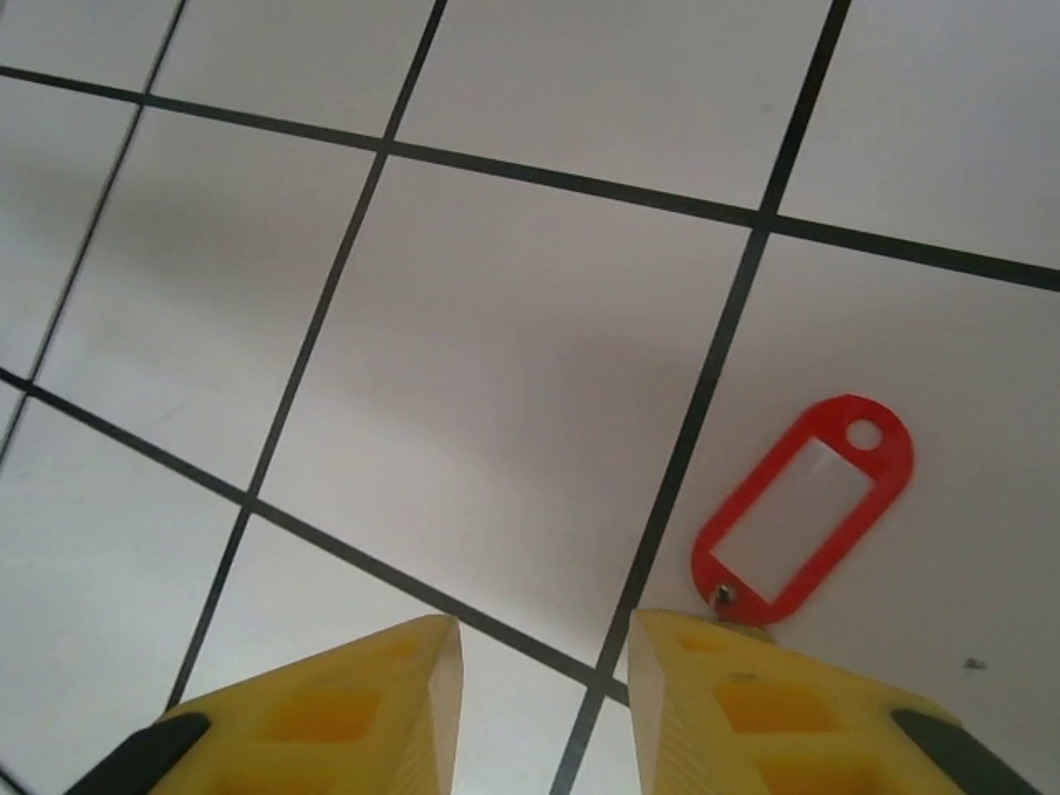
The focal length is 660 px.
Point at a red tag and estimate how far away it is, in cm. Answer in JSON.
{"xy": [881, 462], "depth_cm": 11.9}
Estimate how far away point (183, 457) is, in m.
0.180
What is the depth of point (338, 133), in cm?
17.9
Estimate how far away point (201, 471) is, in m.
0.177
